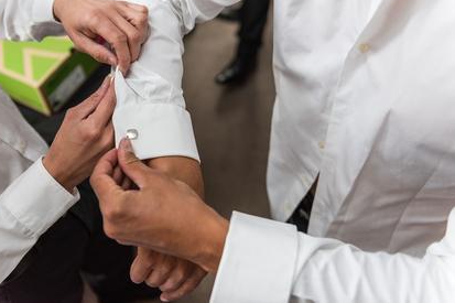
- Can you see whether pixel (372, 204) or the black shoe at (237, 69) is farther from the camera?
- The black shoe at (237, 69).
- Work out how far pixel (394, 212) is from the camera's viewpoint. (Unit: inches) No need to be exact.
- Approx. 60 in.
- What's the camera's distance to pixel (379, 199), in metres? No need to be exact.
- Approx. 1.51 m.
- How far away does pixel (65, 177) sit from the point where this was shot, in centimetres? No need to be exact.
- Approx. 148 cm.
